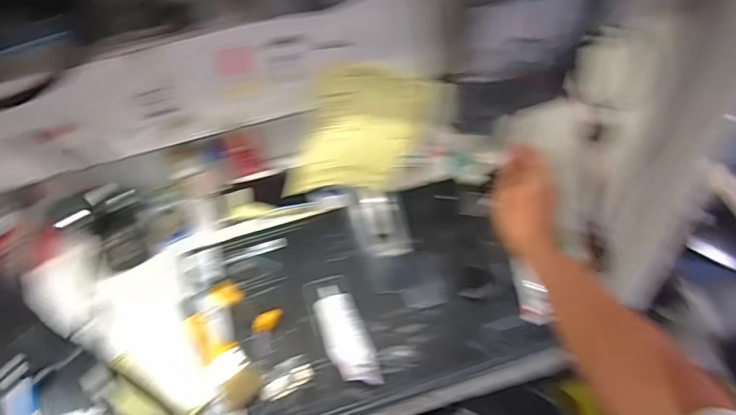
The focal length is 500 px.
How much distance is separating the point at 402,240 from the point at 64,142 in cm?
48.6

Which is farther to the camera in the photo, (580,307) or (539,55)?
(580,307)

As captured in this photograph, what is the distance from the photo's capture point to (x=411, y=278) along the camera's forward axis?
0.761 meters

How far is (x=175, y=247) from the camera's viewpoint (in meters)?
0.843

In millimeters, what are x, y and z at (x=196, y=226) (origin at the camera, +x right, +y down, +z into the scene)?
(-296, 32, 854)

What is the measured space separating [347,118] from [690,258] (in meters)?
0.854

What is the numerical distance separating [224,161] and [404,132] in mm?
495

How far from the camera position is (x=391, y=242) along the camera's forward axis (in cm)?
75.6

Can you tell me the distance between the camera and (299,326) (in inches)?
29.72

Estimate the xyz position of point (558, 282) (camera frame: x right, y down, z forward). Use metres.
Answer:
(0.208, 0.081, 0.540)

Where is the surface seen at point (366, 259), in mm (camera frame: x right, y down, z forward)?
(-2, 81, 769)

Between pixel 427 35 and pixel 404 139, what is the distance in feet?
0.372

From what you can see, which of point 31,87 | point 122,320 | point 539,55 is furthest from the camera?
point 122,320

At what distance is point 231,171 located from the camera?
2.848 ft

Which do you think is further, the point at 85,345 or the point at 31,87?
the point at 85,345

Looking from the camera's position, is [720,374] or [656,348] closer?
[656,348]

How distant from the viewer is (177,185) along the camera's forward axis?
33.10 inches

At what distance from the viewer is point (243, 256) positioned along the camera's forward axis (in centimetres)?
82.3

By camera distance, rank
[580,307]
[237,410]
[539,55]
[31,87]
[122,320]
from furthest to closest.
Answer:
[122,320], [237,410], [580,307], [539,55], [31,87]

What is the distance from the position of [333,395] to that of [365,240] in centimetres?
22.9

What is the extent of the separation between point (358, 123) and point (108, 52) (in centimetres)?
20.3

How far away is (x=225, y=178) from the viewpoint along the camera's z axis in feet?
2.851

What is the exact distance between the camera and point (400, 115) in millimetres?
439
